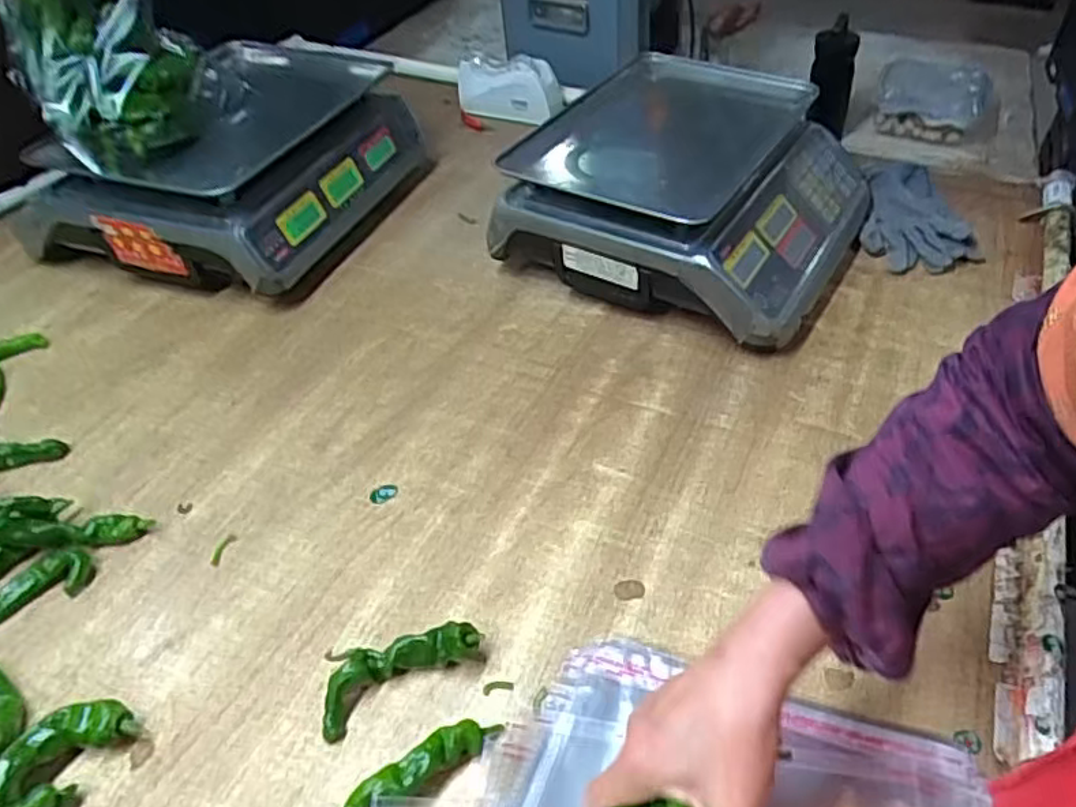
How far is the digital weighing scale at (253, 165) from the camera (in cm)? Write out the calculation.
Opposite edges: (37, 144), (398, 199)
True span ~ 42.4 cm
Span in pixels = sqrt((398 - 37)**2 + (199 - 144)**2) = 365 px
Focal length ~ 770 px
Distance from the camera = focal length * true span / span in pixels = 770 * 42.4 / 365 = 89.4 cm
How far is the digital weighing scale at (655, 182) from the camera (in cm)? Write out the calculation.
Opposite edges: (502, 153), (847, 266)
True span ~ 40.5 cm
Span in pixels = sqrt((847 - 502)**2 + (266 - 153)**2) = 363 px
Distance from the camera = focal length * true span / span in pixels = 770 * 40.5 / 363 = 85.9 cm
